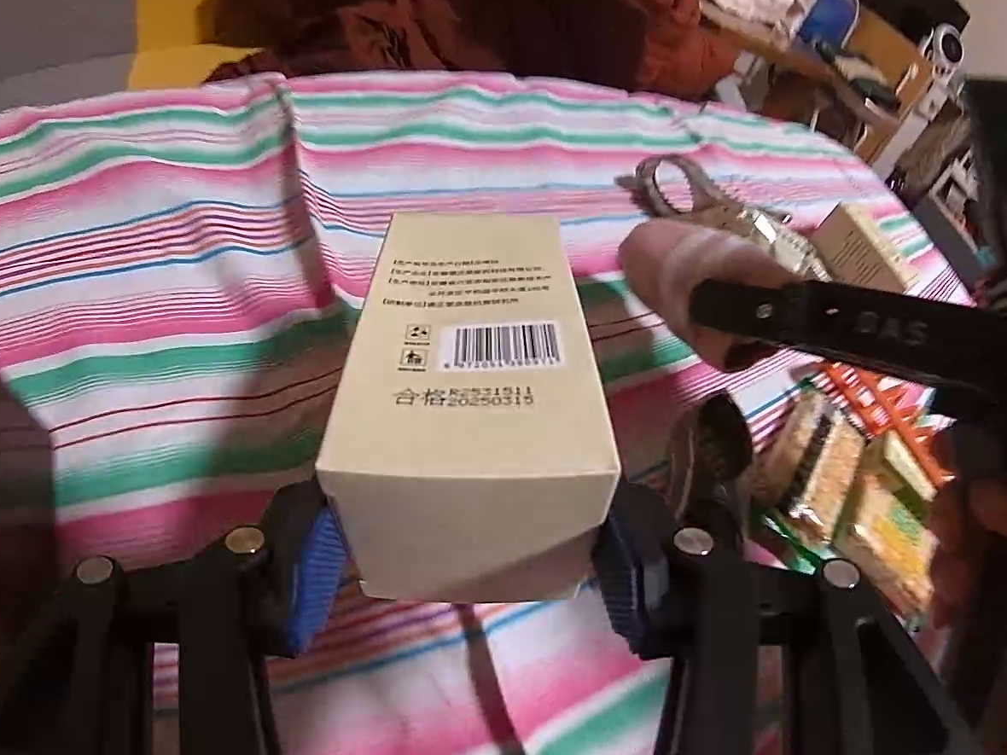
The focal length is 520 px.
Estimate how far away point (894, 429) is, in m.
0.23
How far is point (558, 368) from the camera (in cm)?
10.4
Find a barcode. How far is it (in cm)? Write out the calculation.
Position in the image: (504, 345)
Edge pixels: (443, 349), (560, 343)
Apparent size = √((560 − 443)² + (349 − 343)²) = 117 px
Physical size ≈ 2.5 cm
Depth = focal length × physical size / apparent size = 520 × 2.5 / 117 = 11.1 cm
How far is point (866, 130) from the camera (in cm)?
154.3
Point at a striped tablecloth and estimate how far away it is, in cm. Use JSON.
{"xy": [138, 251], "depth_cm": 20.6}
